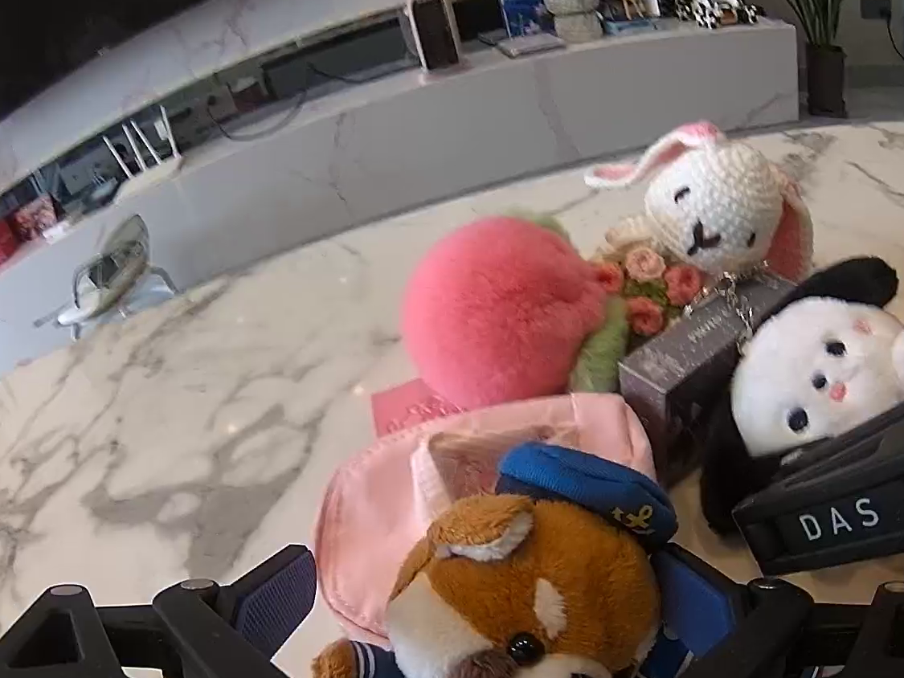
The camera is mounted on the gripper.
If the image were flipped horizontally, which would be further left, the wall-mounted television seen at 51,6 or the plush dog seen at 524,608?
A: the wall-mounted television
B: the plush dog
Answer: B
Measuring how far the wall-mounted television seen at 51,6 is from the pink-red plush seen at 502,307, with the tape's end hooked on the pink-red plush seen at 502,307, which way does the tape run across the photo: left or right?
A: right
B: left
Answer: B
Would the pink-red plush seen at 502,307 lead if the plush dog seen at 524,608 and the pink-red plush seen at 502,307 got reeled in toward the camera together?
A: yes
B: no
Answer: B
